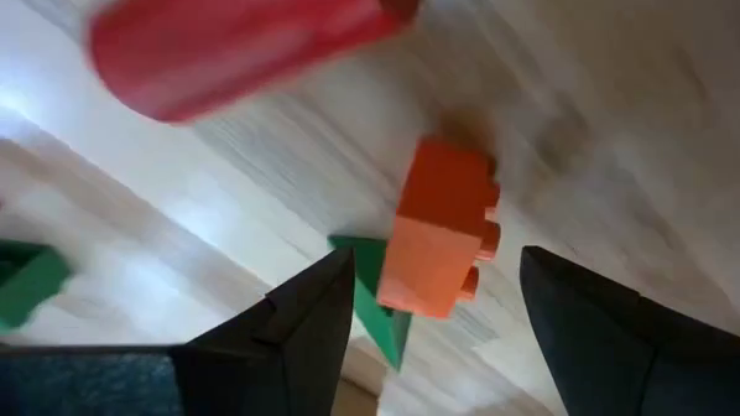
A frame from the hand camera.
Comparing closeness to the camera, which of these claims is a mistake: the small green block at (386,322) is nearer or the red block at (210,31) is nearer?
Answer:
The small green block is nearer.
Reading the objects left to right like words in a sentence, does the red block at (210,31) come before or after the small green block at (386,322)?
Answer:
Before.
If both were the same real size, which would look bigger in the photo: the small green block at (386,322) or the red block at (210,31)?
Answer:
The red block.
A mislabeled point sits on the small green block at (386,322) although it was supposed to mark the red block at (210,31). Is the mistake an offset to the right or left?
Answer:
Right.
